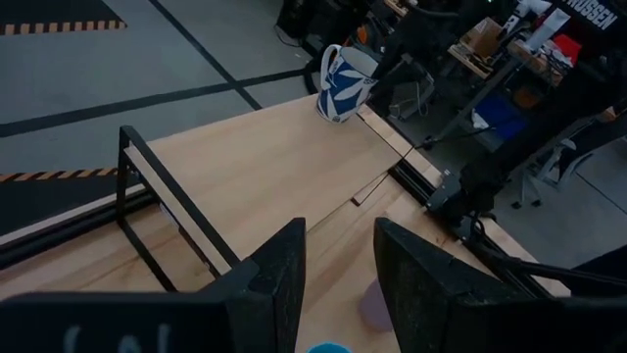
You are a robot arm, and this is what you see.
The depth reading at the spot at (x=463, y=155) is 9 ft.
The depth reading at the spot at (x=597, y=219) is 11 ft.
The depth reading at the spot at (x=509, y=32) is 7 ft.
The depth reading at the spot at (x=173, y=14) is 8 ft.
